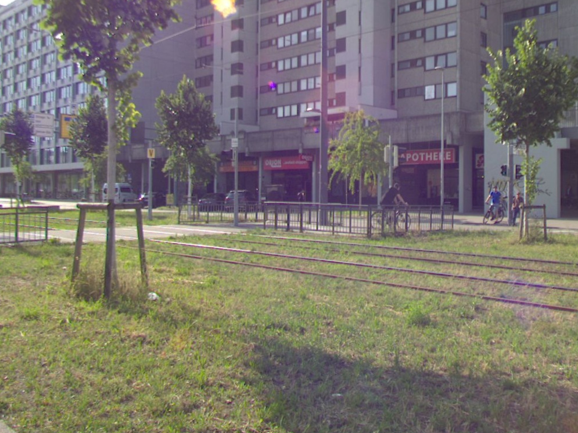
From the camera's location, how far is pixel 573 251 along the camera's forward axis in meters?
13.5

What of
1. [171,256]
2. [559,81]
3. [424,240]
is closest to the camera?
[171,256]

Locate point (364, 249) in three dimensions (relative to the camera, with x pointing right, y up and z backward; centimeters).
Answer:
(194, -81, -1473)

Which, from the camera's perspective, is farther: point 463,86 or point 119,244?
point 463,86

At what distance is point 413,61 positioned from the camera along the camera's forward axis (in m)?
54.8

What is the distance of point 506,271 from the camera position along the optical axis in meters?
10.5

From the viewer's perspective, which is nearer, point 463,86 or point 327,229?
point 327,229

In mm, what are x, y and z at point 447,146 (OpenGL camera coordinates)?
(12896, 5502, -45806)

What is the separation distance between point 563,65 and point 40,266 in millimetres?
13724

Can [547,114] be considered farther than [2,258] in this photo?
Yes

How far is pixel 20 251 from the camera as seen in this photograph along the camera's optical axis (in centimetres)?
1484

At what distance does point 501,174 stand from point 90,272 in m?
29.6

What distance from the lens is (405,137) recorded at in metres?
40.2

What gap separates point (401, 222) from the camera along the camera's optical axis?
18.4 meters

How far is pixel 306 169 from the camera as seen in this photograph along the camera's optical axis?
163ft

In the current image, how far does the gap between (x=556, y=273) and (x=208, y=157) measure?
1700 inches

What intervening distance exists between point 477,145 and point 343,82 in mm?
22026

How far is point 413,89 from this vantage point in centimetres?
5496

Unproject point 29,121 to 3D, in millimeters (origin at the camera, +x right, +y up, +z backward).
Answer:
(-19276, 7018, -45709)

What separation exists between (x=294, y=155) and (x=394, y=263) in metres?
45.8

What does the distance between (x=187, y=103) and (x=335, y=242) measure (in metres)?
13.6

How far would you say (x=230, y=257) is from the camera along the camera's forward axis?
13.0 m

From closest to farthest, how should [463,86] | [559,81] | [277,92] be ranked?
1. [559,81]
2. [463,86]
3. [277,92]
